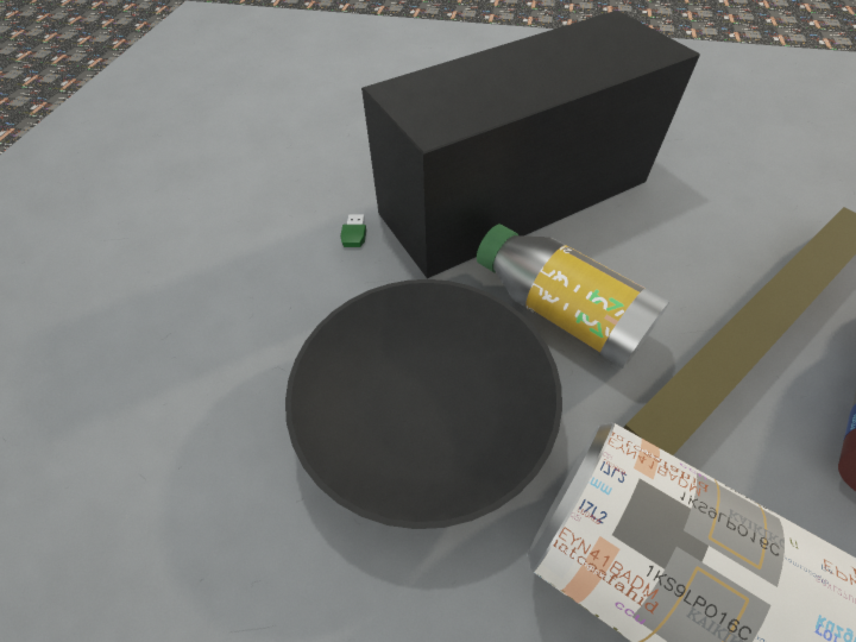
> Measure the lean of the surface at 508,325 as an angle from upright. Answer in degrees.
35
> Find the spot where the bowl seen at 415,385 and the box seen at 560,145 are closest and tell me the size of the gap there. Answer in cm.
2.7
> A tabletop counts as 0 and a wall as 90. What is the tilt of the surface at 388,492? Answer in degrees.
40
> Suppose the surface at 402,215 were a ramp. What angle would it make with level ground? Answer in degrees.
90
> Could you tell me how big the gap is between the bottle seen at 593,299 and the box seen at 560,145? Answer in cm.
0.7
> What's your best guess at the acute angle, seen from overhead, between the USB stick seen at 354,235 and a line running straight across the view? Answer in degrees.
88
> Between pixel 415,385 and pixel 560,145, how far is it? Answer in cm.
17.9
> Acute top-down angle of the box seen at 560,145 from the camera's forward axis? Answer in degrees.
62
